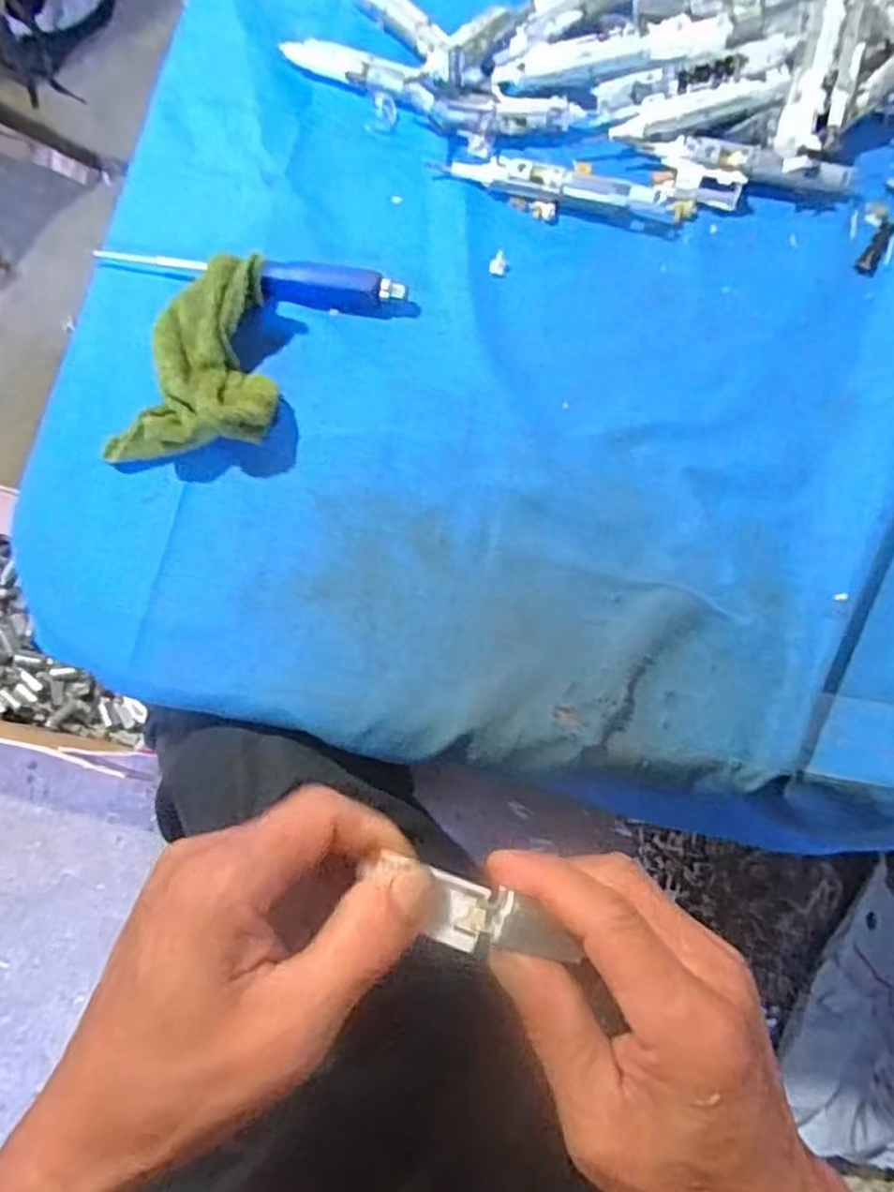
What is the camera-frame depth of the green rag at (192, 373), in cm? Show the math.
Edge pixels: (216, 256), (216, 441)
Real span across the view ≈ 10.3 cm
Span in the image = 441 - 256 = 185 px
Focal length ≈ 740 px
Depth = focal length × real span / span in the image = 740 × 10.3 / 185 = 41.2 cm
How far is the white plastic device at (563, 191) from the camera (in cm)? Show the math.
Edge pixels: (446, 164), (691, 214)
Real span across the view ≈ 15.6 cm
Span in the image = √((691 - 446)² + (214 - 164)²) = 250 px
Depth = focal length × real span / span in the image = 740 × 15.6 / 250 = 46.2 cm
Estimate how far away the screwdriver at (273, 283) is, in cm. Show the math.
Edge pixels: (101, 262), (408, 291)
Real span across the view ≈ 18.4 cm
Span in the image = √((408 - 101)² + (291 - 262)²) = 308 px
Depth = focal length × real span / span in the image = 740 × 18.4 / 308 = 44.2 cm
